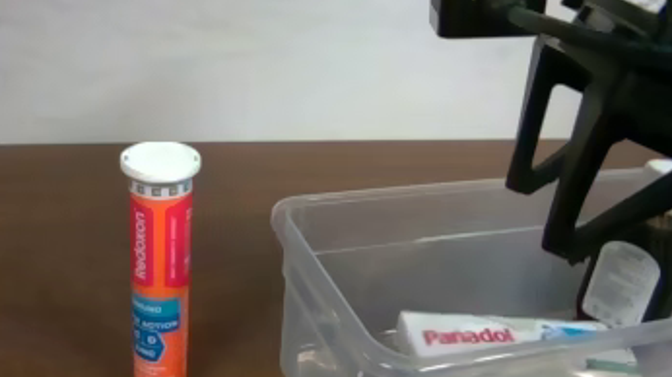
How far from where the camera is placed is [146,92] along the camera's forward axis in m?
0.59

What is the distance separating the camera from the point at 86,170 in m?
0.54

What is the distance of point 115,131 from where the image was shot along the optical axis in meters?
0.60

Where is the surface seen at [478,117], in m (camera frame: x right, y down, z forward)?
(0.154, -0.077, 0.723)

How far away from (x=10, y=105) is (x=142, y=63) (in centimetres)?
12.9

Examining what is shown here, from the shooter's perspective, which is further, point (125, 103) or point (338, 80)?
point (338, 80)

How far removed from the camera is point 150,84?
591 mm

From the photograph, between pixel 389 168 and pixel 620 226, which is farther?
pixel 389 168

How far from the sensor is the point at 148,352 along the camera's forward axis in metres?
0.30

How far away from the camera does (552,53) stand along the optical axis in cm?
31.9

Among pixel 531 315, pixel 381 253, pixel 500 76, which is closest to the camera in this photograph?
pixel 381 253

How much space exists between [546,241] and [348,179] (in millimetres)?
316

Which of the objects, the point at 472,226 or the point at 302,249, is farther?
the point at 472,226

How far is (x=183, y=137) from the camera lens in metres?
0.62

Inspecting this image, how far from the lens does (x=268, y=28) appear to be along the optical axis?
60.5 centimetres

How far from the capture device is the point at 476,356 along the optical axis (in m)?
0.26

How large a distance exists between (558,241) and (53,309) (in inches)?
11.28

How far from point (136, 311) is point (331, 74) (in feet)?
1.32

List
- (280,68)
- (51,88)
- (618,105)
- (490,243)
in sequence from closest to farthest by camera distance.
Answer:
1. (618,105)
2. (490,243)
3. (51,88)
4. (280,68)

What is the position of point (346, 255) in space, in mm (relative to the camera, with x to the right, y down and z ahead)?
(5, 39, 372)

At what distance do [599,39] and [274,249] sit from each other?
0.28 meters

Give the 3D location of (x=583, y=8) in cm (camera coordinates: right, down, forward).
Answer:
(10.7, -7.8, 29.5)

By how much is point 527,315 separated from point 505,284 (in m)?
0.04
